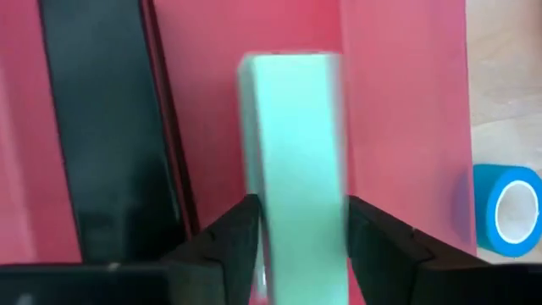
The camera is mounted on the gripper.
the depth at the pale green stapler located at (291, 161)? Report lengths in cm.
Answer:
9.4 cm.
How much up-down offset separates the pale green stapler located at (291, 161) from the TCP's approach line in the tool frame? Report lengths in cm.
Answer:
Up by 2.1 cm.
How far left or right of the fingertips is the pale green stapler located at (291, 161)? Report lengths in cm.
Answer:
Left by 0.4 cm.
